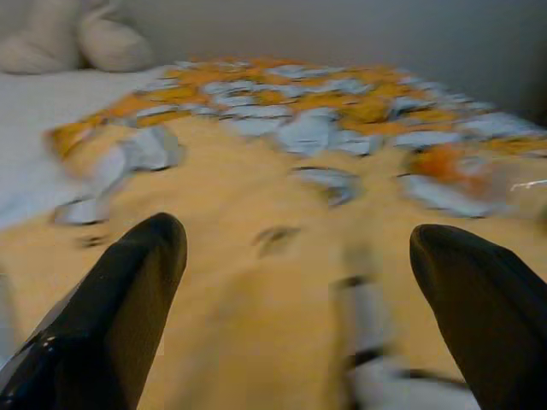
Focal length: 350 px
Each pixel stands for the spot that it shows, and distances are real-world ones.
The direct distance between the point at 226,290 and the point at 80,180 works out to 237 mm.
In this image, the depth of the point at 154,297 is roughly 79 mm.
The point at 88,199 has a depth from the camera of 312 mm.
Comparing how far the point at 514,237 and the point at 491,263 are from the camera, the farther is the point at 514,237.
